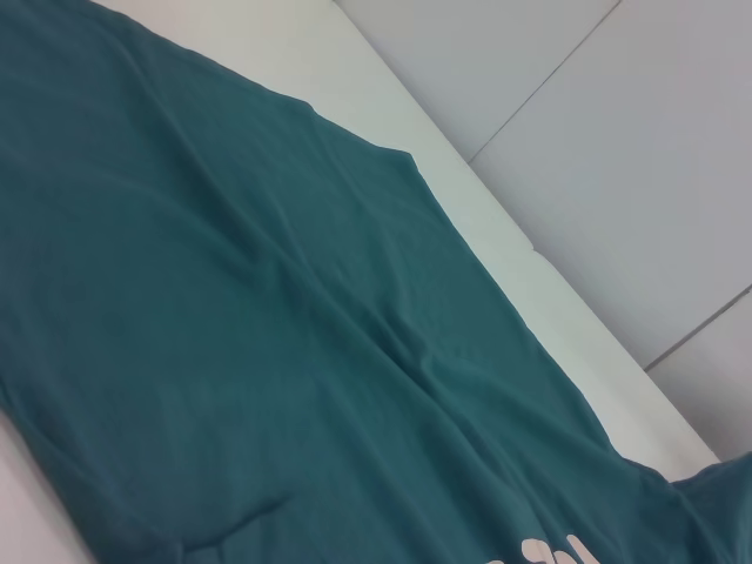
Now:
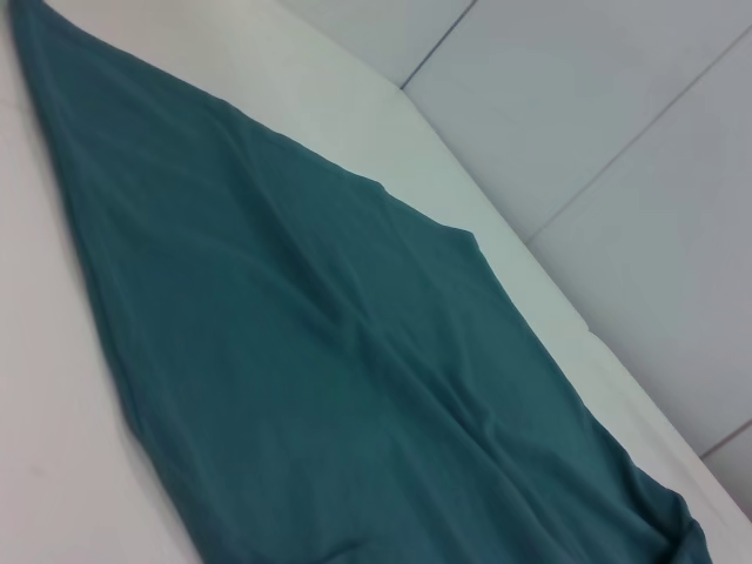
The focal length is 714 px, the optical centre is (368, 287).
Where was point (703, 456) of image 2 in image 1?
[647, 368]
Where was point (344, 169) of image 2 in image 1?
[267, 89]
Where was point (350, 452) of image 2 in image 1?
[271, 403]
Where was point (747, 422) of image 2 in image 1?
[691, 332]
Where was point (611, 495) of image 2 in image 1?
[555, 418]
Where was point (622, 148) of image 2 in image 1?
[564, 57]
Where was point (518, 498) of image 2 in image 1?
[457, 434]
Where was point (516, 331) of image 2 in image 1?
[458, 256]
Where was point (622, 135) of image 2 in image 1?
[564, 43]
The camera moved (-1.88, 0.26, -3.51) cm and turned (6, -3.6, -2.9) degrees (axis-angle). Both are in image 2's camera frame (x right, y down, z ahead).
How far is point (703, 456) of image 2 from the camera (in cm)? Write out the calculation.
Match in image 1: (647, 368)
Lens distortion: small
Corrected for the turn = (647, 368) rotated by (-6, 3.6, 2.9) degrees = (699, 464)
Shift in y = 464 - 456 = 8 px, too small to triangulate
Depth by eye: about 90.8 cm
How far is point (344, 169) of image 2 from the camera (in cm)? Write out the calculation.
Match in image 1: (267, 89)
Lens distortion: small
Corrected for the turn = (267, 89) rotated by (-6, 3.6, 2.9) degrees = (322, 165)
Shift in x = 322 - 344 = -22 px
Pixels from centre = 322 - 368 = -46 px
Depth = (focal length * move right - pixels from centre * move ahead) / shift = (714 * (-1.88) - (-46) * (-3.51)) / (-22) = (-1342.32 - 161.46) / (-22) = -1503.78 / (-22) = 68.4 cm
